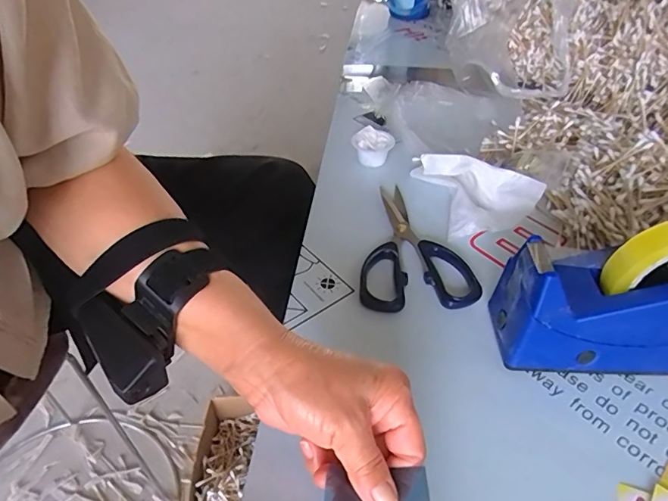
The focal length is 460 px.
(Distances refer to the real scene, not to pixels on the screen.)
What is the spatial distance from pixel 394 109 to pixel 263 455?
0.521 metres

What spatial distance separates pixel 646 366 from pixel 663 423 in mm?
41

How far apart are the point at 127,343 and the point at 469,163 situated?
39.1 centimetres

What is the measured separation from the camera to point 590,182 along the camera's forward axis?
489 mm

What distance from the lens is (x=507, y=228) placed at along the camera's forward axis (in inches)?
19.56

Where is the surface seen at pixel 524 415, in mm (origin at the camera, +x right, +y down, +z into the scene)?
(145, 126, 351)

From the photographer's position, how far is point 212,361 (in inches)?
11.40

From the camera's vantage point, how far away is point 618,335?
339mm

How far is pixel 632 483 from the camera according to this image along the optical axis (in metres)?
0.310

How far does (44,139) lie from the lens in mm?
265

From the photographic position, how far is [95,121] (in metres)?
0.267

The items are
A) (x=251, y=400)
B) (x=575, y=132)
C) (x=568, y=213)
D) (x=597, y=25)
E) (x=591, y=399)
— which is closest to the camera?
(x=251, y=400)

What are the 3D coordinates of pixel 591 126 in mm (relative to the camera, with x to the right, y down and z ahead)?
(315, -152, 564)

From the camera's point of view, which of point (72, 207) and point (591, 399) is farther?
point (591, 399)

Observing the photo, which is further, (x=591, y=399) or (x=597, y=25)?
(x=597, y=25)

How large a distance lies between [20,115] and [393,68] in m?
0.923

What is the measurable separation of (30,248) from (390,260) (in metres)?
0.308

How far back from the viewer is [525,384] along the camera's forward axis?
370mm

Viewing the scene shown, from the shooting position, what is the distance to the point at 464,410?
358 mm

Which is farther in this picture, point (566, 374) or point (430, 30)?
point (430, 30)

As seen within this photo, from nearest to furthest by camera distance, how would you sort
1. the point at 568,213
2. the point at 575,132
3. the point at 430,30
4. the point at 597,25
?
the point at 568,213 → the point at 575,132 → the point at 597,25 → the point at 430,30

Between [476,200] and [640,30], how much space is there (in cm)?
37.0

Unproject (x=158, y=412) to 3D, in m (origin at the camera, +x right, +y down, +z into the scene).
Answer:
(-0.313, 0.288, 0.821)
